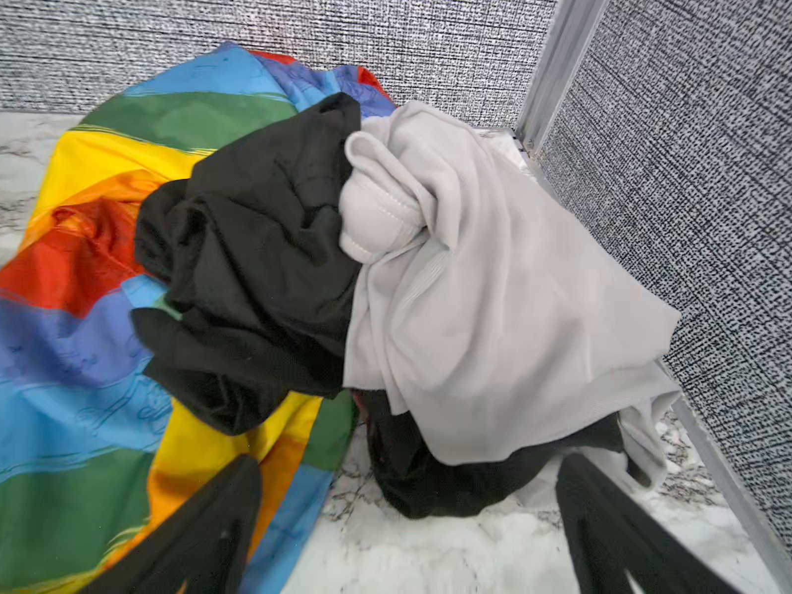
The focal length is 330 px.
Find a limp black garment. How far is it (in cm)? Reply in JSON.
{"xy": [237, 229], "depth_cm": 17.4}
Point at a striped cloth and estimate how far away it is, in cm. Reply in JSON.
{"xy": [79, 459], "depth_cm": 18.3}
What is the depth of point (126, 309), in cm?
20.8
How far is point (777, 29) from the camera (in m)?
0.238
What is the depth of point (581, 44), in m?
0.407
